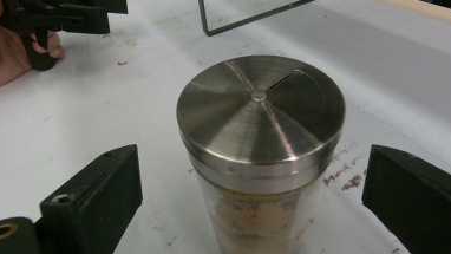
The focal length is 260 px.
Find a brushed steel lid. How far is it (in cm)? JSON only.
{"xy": [261, 103], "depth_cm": 7.5}
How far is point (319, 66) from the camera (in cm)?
26.2
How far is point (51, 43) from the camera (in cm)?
29.4
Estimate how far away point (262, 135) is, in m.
0.066
